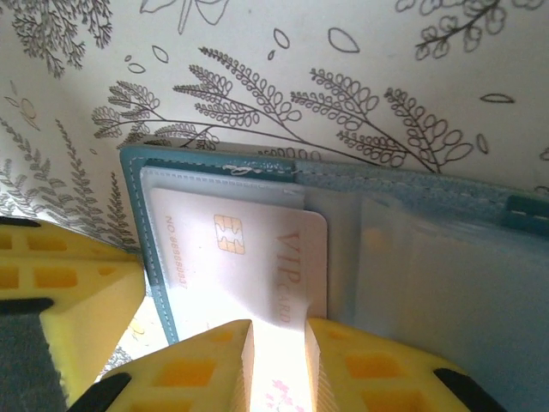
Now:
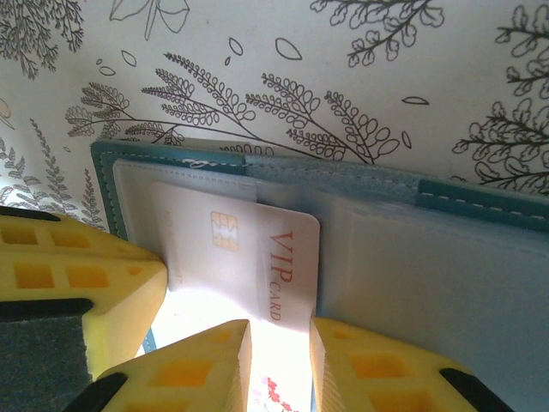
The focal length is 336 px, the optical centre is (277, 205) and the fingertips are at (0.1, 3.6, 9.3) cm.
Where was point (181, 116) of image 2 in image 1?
[216, 116]
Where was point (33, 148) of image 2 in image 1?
[58, 150]
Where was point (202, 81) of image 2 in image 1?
[241, 77]
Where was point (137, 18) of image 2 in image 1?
[170, 9]
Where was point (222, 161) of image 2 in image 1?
[268, 168]
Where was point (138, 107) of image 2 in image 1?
[169, 107]
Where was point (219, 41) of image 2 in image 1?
[262, 33]
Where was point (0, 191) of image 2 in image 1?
[26, 194]
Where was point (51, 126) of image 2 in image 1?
[76, 127]
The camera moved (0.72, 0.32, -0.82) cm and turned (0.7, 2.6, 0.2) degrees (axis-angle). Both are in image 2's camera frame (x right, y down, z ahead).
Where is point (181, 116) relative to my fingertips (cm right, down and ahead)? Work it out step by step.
Match in image 1: (216, 116)
Lens distortion: small
Corrected for the turn = (216, 116) rotated by (-0.7, -2.6, -0.2) degrees = (200, 120)
Parallax in x = 200 - 181 = 19 px
Pixels from centre = 200 - 277 = -77 px
Depth = (focal length * move right - pixels from centre * move ahead) / parallax = (336 * 0.72 - (-77) * (-0.82)) / 19 = (241.92 - 63.14) / 19 = 178.78 / 19 = 9.4 cm
Right of the camera = (x - centre x) * depth / focal length = (181 - 277) * 9.4 / 336 = -2.7 cm
Down from the camera = (y - centre y) * depth / focal length = (116 - 205) * 9.4 / 336 = -2.5 cm
From the fingertips = (right, down, depth) - fingertips = (-2.7, -2.5, 9.4) - (0.1, 3.6, 9.3) = (-2.8, -6.1, 0.1) cm
Between the fingers? no
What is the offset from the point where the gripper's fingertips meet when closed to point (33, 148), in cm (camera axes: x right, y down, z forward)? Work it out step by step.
Match in image 1: (58, 150)
Lens distortion: small
Corrected for the turn = (58, 150) rotated by (-0.7, -2.6, -0.2) degrees = (36, 153)
Parallax in y = 153 - 148 = 5 px, too small to triangulate
Depth by eye: about 12.9 cm
Right of the camera = (x - centre x) * depth / focal length = (33 - 277) * 12.9 / 336 = -9.4 cm
Down from the camera = (y - centre y) * depth / focal length = (148 - 205) * 12.9 / 336 = -2.2 cm
From the fingertips = (right, down, depth) - fingertips = (-9.4, -2.2, 12.9) - (0.1, 3.6, 9.3) = (-9.5, -5.8, 3.6) cm
Between the fingers? no
